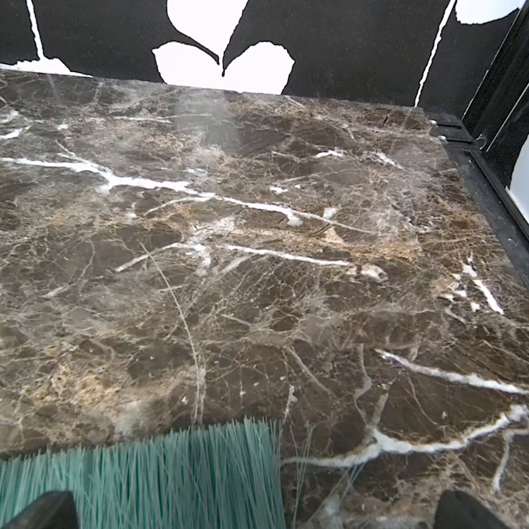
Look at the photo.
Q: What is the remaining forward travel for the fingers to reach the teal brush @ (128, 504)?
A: ~3.5 centimeters
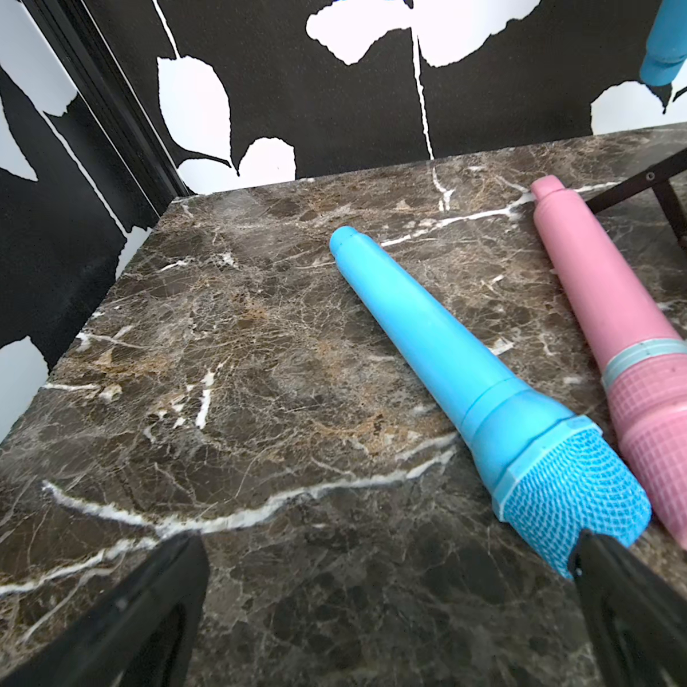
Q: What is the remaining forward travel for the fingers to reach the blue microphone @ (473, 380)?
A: ~7.6 centimeters
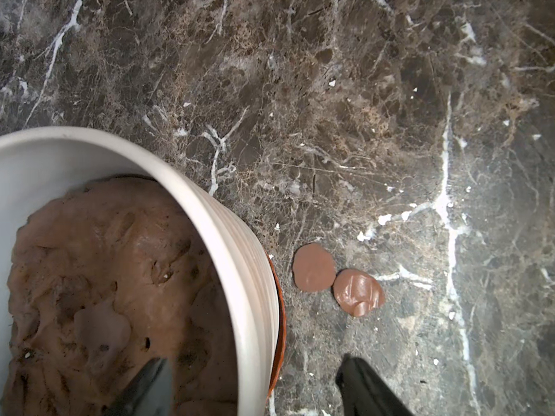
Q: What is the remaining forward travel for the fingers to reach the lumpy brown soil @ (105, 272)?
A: ~8.1 centimeters
